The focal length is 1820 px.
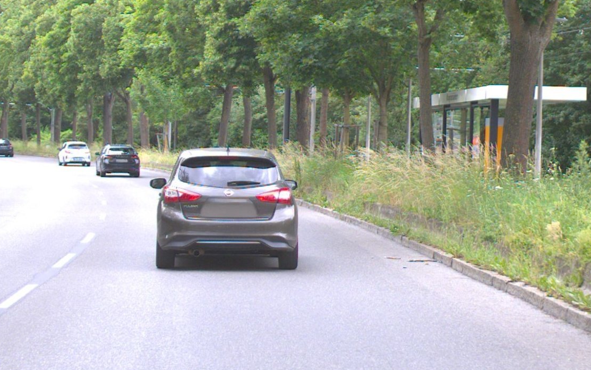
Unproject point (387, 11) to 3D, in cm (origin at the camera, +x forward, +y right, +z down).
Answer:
(4351, 222, -413)

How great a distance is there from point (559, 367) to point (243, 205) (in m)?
9.08

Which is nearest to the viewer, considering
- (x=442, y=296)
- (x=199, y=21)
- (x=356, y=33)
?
(x=442, y=296)

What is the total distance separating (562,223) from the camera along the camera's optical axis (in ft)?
63.8

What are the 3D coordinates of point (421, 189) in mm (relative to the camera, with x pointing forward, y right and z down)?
(34970, 2433, 83)

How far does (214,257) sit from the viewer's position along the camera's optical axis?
21727 millimetres

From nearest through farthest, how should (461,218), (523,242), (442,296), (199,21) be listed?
(442,296) < (523,242) < (461,218) < (199,21)

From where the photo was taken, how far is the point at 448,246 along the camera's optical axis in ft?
86.0

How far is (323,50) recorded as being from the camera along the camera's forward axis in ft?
150

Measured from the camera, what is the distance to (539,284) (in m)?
18.9

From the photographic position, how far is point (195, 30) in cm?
7627

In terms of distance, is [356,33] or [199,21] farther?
[199,21]

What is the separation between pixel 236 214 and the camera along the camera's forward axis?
21636 mm

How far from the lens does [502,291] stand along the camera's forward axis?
776 inches

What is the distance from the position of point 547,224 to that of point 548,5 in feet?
31.4

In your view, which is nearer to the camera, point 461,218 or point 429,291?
point 429,291

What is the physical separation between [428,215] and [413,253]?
4.93 m

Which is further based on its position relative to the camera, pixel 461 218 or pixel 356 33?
pixel 356 33

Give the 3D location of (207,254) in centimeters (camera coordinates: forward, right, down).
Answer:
(2168, -105, 82)

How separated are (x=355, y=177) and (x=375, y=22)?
3.92m

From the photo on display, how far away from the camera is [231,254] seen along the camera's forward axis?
2230 centimetres

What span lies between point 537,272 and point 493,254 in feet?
10.1

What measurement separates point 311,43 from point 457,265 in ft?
71.1
